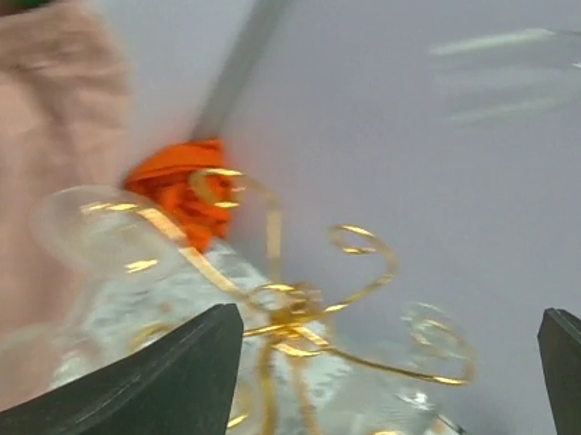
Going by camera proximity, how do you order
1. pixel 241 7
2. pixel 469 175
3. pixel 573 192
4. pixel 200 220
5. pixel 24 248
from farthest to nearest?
pixel 200 220 > pixel 241 7 > pixel 469 175 > pixel 573 192 > pixel 24 248

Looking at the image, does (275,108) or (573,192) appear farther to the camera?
(275,108)

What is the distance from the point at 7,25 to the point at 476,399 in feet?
2.813

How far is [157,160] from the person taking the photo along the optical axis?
103.7cm

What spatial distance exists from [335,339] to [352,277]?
0.354 feet

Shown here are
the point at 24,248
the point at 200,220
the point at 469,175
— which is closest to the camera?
the point at 24,248

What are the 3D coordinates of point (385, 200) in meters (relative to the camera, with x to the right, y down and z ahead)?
(0.154, -0.027, 0.956)

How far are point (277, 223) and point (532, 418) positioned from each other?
53.5 cm

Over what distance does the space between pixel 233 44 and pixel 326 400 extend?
1.894 feet

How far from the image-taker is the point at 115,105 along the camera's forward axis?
41.7cm

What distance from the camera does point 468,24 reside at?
2.785ft

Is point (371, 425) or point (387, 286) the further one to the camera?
point (387, 286)

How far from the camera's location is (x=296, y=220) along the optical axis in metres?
1.035

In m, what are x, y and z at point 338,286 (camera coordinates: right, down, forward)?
(0.083, 0.117, 1.022)

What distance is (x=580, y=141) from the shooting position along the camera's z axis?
805 mm

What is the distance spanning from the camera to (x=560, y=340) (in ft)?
0.397

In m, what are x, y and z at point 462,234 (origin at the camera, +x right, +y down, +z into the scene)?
(0.269, 0.026, 0.909)

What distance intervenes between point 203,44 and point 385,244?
0.413 m

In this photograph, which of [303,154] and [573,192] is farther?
[303,154]

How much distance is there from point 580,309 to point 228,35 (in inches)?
27.20

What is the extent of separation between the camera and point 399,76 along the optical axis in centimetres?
90.9

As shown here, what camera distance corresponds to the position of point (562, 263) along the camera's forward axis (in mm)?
846

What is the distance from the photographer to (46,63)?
364 millimetres
